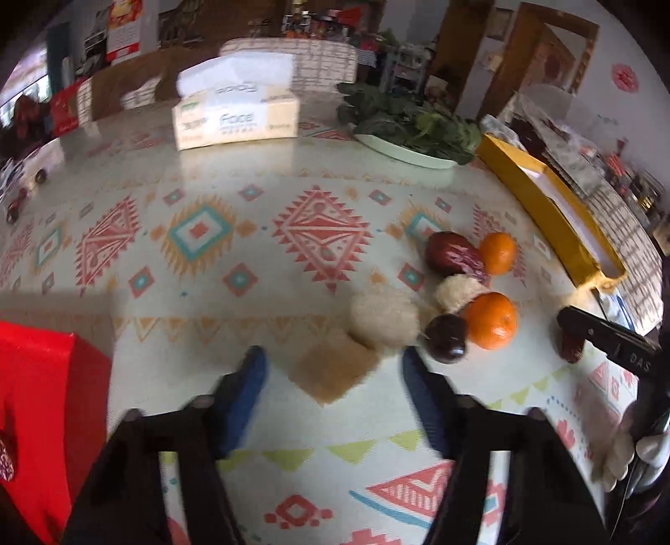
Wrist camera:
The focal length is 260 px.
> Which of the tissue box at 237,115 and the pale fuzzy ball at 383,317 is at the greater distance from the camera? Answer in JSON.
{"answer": "tissue box"}
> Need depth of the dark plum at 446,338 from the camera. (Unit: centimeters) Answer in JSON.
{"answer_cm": 12.6}
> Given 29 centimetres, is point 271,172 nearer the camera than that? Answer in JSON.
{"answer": true}
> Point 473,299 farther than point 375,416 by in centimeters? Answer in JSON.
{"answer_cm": 2.3}
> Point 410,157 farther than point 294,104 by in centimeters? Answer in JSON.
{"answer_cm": 3.4}
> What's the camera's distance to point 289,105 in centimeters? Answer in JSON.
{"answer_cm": 22.6}
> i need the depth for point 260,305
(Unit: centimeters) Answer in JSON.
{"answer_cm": 14.2}
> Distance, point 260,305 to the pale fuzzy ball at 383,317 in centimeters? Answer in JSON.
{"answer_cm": 7.0}
